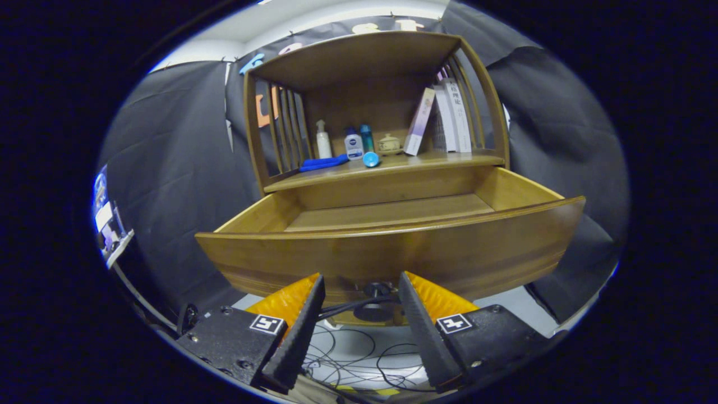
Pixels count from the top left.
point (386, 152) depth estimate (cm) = 56.6
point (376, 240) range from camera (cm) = 12.9
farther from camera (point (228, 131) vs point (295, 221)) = point (228, 131)
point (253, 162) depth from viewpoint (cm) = 34.6
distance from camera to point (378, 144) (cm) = 57.8
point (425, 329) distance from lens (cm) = 6.5
